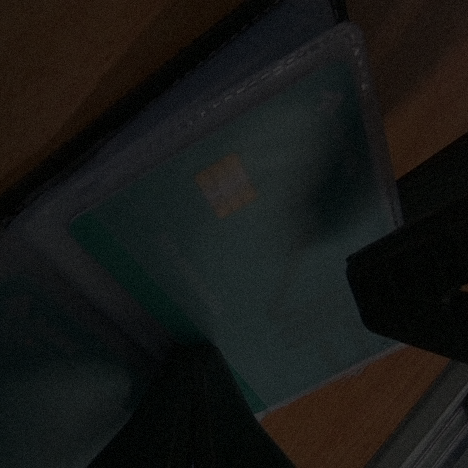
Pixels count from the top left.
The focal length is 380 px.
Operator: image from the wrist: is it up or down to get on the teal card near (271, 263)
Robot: up
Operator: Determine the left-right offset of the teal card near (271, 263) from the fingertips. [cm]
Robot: 1.6 cm to the right
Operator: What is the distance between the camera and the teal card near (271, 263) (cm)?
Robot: roughly 8.0 cm
